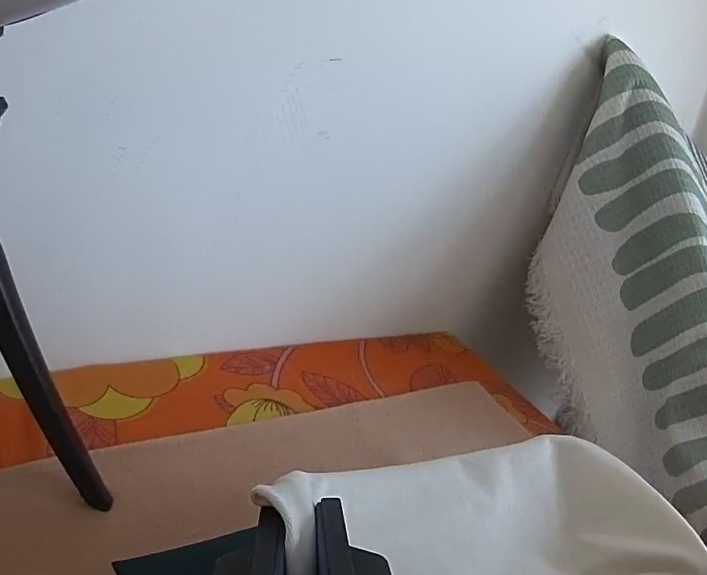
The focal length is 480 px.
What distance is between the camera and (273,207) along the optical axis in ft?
1.10

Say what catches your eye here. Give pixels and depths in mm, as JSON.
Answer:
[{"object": "green-striped cushion", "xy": [654, 272], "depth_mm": 437}, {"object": "orange floral sheet", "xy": [233, 384], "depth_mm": 337}]

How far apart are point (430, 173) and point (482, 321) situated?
233 millimetres

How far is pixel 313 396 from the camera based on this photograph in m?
0.36

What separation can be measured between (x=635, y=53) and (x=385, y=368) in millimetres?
542

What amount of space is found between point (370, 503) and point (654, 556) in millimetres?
145

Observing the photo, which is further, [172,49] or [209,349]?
[209,349]

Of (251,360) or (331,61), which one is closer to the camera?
(331,61)

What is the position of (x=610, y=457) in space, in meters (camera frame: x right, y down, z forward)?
(0.140, 0.082, 0.219)

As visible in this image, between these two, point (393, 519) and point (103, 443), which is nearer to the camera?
point (393, 519)

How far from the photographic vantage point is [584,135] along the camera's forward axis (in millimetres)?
493

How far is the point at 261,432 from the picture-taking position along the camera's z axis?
29.5 centimetres

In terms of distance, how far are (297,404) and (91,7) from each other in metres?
0.30

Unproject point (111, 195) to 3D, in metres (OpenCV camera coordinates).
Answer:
(-0.141, -0.061, 0.261)

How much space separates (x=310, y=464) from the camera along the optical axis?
0.927 ft

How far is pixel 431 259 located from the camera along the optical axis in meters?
0.47

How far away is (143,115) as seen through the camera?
0.25 m

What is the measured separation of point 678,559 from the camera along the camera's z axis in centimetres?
16.2
